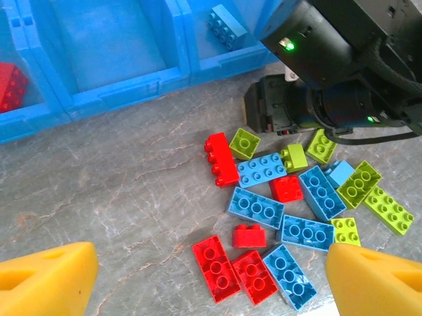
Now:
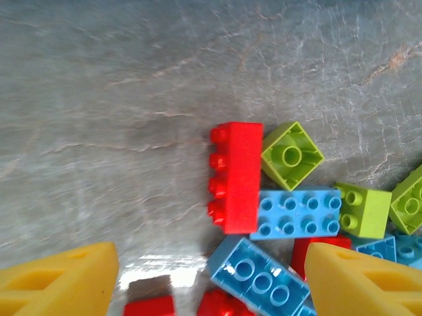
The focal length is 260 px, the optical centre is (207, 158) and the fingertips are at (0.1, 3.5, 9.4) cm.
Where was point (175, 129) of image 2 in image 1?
[187, 153]
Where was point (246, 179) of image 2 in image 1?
[226, 157]
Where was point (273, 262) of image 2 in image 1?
[256, 194]
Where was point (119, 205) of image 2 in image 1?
[172, 196]
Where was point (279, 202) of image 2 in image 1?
[247, 165]
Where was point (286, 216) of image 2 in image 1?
[254, 171]
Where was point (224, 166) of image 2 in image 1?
[213, 156]
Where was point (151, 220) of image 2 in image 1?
[190, 199]
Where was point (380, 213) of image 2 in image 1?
[299, 154]
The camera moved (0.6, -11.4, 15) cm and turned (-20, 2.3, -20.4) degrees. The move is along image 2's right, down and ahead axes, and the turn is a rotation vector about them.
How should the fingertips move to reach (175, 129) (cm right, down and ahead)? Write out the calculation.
Match in image 1: (187, 153)
Lens distortion: small
Corrected for the turn = (187, 153) rotated by (20, -2.3, 20.4) degrees = (195, 50)
Disparity in y = 50 − 129 = -79 px
Pixels from centre = 50 − 158 = -108 px
Depth = (focal length × move down − pixels from centre × move ahead) / disparity = (260 × (-11.4) − (-108) × 15) / (-79) = (-2964 − (-1620)) / (-79) = -1344 / (-79) = 17.0 cm
Right of the camera = (x − centre x) × depth / focal length = (175 − 207) × 17.0 / 260 = -2.1 cm
Down from the camera = (y − centre y) × depth / focal length = (129 − 158) × 17.0 / 260 = -1.9 cm
From the fingertips = (right, down, depth) − fingertips = (-2.1, -1.9, 17.0) − (0.1, 3.5, 9.4) = (-2.2, -5.4, 7.6) cm
Would closing now pinch that exact spot? no
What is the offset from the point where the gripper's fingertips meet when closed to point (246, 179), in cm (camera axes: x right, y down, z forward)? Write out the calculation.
Match in image 1: (226, 157)
Lens distortion: small
Corrected for the turn = (226, 157) rotated by (20, -2.3, 20.4) degrees = (232, 70)
Disparity in y = 70 − 179 = -109 px
Pixels from centre = 70 − 158 = -88 px
Depth = (focal length × move down − pixels from centre × move ahead) / disparity = (260 × (-11.4) − (-88) × 15) / (-109) = (-2964 − (-1320)) / (-109) = -1644 / (-109) = 15.1 cm
Right of the camera = (x − centre x) × depth / focal length = (246 − 207) × 15.1 / 260 = 2.3 cm
Down from the camera = (y − centre y) × depth / focal length = (179 − 158) × 15.1 / 260 = 1.2 cm
From the fingertips = (right, down, depth) − fingertips = (2.3, 1.2, 15.1) − (0.1, 3.5, 9.4) = (2.2, -2.3, 5.7) cm
Would closing now pinch that exact spot? no
